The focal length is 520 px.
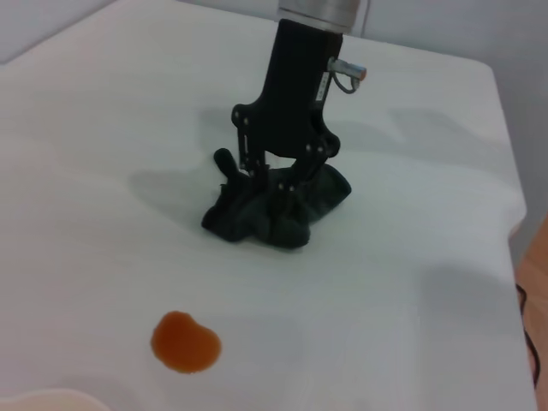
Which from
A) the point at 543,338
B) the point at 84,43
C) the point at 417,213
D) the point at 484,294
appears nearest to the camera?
the point at 484,294

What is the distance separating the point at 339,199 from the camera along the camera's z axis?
465 millimetres

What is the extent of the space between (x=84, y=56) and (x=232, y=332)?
0.456 meters

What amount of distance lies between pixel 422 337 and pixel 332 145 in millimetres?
153

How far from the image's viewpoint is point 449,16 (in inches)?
31.41

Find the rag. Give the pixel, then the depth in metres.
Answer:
[279,215], 0.420 metres

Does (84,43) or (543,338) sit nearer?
(84,43)

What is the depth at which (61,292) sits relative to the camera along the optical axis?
1.186ft

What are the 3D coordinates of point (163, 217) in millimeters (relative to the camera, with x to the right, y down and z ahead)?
(-87, 8, 437)

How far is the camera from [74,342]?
1.089 ft

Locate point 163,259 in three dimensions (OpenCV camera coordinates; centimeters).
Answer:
(-8.0, 4.0, 39.8)

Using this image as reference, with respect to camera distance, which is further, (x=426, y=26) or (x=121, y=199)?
(x=426, y=26)

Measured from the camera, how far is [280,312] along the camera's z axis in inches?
14.66

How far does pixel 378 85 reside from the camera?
27.70 inches

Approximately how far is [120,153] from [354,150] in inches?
9.57

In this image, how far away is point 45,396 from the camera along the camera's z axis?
302 mm

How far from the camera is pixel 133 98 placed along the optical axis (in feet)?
1.935

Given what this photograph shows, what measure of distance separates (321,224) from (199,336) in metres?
0.158
